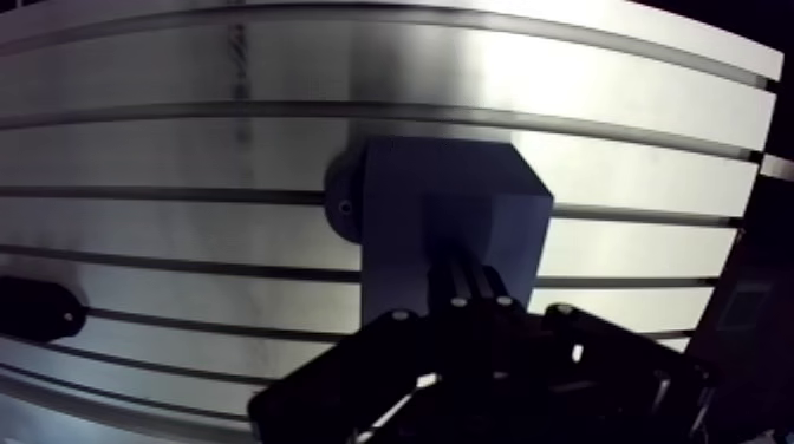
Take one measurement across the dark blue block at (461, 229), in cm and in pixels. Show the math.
Physical span ≈ 7.4 cm
Edge pixels: (362, 229), (546, 229)
Span in pixels = 546 − 362 = 184 px
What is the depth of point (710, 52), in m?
0.197
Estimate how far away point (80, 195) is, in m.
0.250
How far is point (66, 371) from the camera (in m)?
0.328
